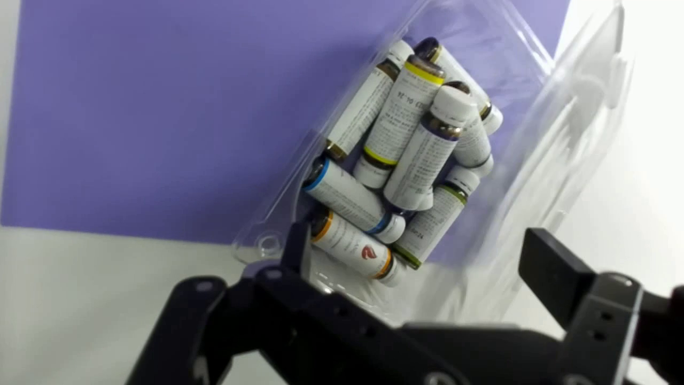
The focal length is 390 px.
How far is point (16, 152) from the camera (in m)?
0.185
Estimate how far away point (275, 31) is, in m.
0.218
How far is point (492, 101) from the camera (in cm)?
28.9
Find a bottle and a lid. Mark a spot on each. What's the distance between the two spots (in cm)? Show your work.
Bottle: pixel (359, 114), depth ~ 22.4 cm
Lid: pixel (388, 236), depth ~ 25.6 cm
Difference across the image ~ 7.6 cm
Depth difference = 25.6 - 22.4 = 3.2 cm
Total distance = sqrt(difference across the image**2 + depth difference**2) = sqrt(7.6**2 + 3.2**2) = 8.2 cm
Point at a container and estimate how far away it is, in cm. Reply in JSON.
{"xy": [559, 99], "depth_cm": 32.0}
